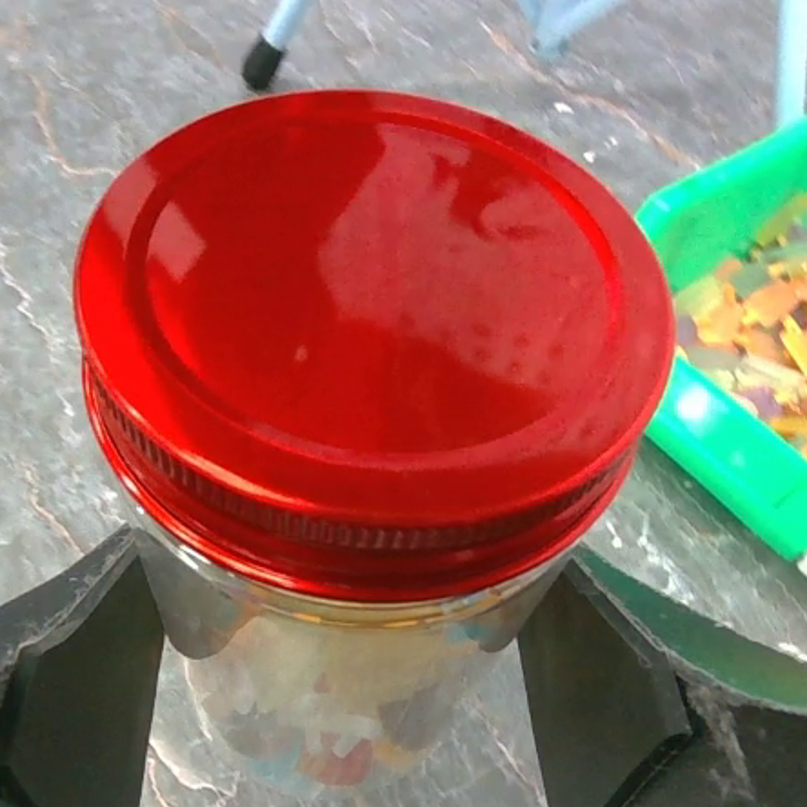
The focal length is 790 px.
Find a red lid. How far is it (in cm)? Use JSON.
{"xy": [377, 317], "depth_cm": 7.7}
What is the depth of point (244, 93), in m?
0.440
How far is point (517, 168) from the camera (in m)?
0.091
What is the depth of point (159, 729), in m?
0.237
